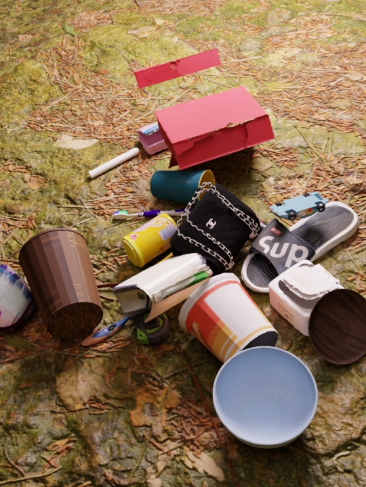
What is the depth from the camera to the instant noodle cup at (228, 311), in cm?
100.5
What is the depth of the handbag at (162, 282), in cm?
105.1
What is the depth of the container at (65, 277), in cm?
113.1
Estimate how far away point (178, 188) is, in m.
1.262
